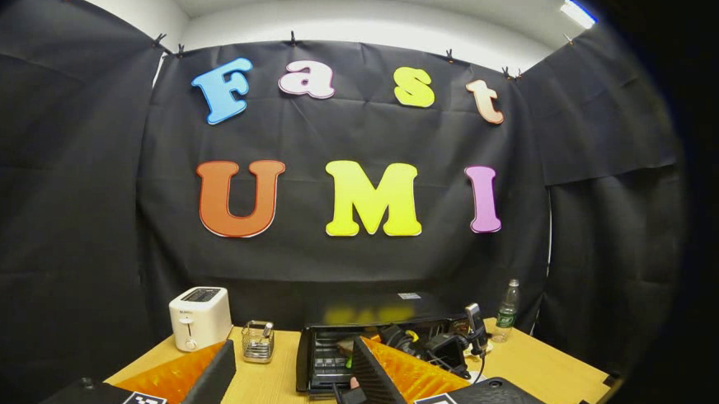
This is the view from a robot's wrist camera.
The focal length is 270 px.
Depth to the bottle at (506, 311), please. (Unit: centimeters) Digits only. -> 60
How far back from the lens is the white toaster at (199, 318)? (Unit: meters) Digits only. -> 0.45
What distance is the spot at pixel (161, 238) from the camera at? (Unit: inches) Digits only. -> 27
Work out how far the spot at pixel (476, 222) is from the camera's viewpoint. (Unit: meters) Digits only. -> 0.92
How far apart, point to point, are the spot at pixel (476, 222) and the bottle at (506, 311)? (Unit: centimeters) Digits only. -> 41
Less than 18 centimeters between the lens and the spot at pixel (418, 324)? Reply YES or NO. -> NO.
